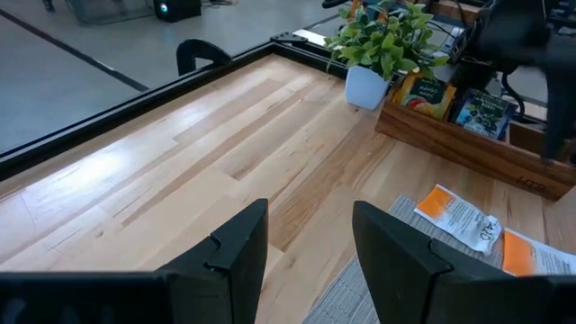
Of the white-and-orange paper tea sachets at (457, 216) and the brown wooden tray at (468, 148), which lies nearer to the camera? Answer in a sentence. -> Comparing the white-and-orange paper tea sachets at (457, 216) with the brown wooden tray at (468, 148), the nearer to the camera is the white-and-orange paper tea sachets.
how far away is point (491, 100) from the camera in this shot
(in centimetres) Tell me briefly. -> Along the camera's viewing axis, point (491, 100) is 38.6 cm out.
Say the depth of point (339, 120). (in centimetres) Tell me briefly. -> The range from the camera to point (339, 120) is 44.8 cm.
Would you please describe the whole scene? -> A black gripper reaches over a light wooden table with a black edge, where orange-and-white packets lie on a grey striped mat. Towards the back are a leafy green plant in a white pot and a brown wooden tray holding colourful packets. Beyond the table, a grey floor and some dark equipment can be seen.
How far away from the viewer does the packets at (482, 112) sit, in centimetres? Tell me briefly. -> The depth of the packets at (482, 112) is 38.7 cm.
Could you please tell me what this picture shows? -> It shows a black two-fingered gripper above a wooden tabletop with orange-and-white packets on a grey striped mat, a wooden tray of colourful packets, and a leafy plant in a white pot.
